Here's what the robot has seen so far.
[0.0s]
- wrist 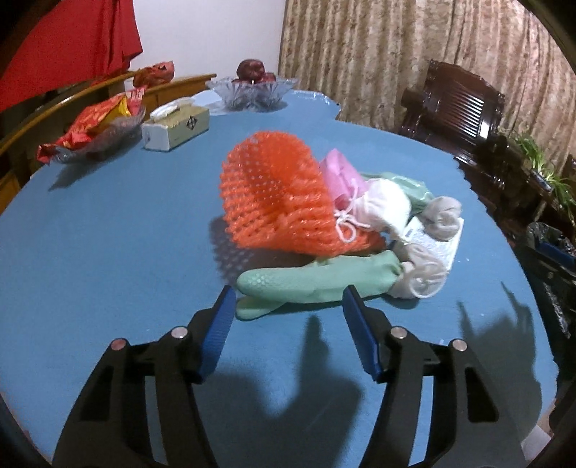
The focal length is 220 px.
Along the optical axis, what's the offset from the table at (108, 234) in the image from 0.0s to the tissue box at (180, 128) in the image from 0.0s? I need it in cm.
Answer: Around 13.8cm deeper.
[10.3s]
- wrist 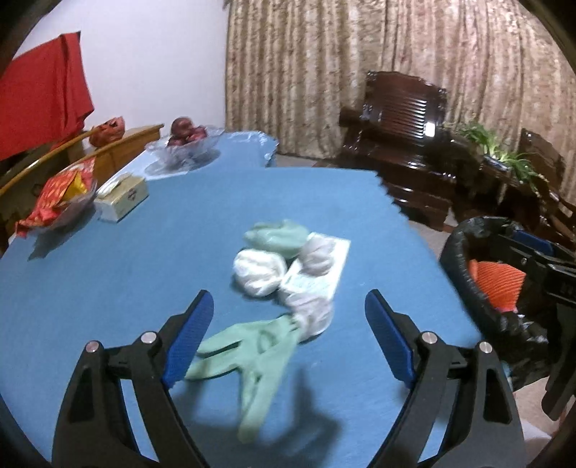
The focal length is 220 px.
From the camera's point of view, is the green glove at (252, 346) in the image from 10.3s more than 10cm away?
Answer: yes
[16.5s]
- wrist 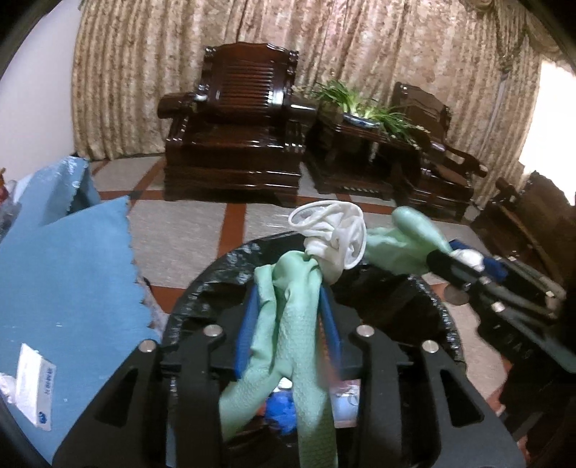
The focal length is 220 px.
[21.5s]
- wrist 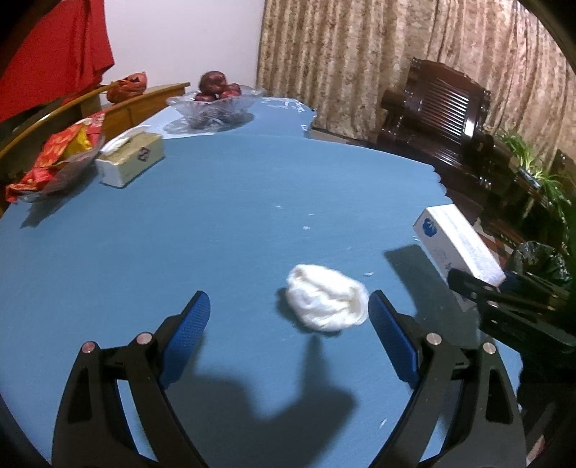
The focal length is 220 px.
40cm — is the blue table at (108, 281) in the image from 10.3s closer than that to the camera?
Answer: yes
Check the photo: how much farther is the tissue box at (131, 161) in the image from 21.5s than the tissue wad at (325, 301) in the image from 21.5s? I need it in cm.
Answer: My estimate is 14.1cm.
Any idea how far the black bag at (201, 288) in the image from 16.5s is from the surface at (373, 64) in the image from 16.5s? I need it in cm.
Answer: I'd say 207.7cm.
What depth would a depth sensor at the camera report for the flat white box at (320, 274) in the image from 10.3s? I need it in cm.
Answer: That's 23.1cm.
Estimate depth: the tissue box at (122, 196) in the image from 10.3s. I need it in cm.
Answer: That's 36.5cm.
